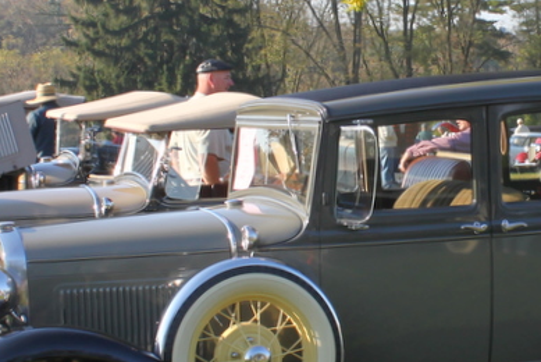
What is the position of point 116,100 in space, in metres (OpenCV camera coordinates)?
(-1.58, -0.82, 10.47)

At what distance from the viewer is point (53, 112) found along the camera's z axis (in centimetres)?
1090

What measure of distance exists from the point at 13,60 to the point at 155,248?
56.8 meters

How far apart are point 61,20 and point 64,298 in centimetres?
6273

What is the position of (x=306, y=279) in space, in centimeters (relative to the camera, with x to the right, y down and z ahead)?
(15, 40, 409)

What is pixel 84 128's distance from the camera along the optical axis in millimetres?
10100

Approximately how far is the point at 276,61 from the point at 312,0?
10.1 ft

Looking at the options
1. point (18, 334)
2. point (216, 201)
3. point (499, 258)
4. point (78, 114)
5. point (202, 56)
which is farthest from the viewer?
point (202, 56)

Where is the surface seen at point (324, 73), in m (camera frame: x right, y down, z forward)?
(2.37, -4.66, 43.74)

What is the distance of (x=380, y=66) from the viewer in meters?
47.8

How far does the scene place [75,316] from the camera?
4.33 metres

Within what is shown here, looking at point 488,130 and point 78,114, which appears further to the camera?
point 78,114

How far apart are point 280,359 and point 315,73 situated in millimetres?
43102

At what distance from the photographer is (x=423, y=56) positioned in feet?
151

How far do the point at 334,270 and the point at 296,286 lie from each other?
1.24ft

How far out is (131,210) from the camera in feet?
23.0

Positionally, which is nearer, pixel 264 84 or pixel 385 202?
pixel 385 202

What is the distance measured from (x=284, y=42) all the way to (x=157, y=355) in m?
40.4

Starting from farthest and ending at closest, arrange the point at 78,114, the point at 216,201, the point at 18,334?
the point at 78,114, the point at 216,201, the point at 18,334

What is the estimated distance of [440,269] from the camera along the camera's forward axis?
14.7ft

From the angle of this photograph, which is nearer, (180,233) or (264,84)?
(180,233)

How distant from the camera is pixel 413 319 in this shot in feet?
14.7

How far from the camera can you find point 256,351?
4163 mm
